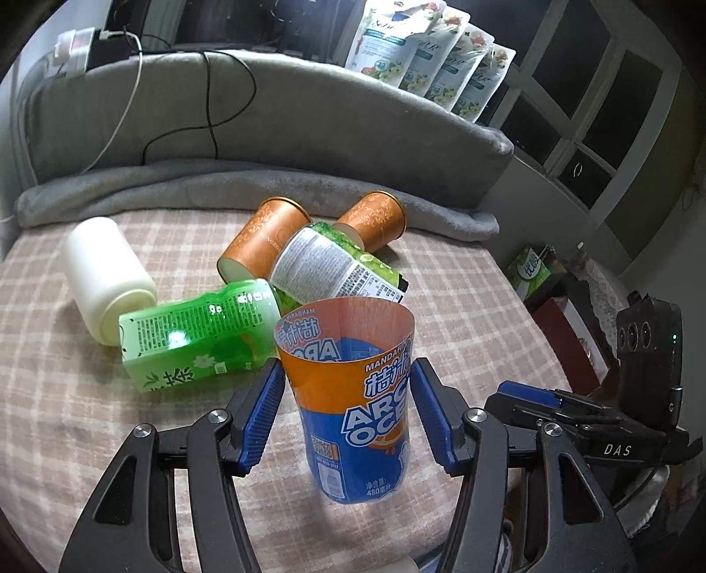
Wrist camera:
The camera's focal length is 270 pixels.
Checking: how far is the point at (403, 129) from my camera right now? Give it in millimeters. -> ~338 mm
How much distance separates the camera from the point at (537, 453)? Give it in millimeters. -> ~60 mm
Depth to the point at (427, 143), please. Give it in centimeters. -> ~36.4 cm
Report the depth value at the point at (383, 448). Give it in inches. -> ~4.5 in
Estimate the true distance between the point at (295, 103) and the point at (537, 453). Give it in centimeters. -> ~38.1 cm
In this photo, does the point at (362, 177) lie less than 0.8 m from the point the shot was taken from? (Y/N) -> Y
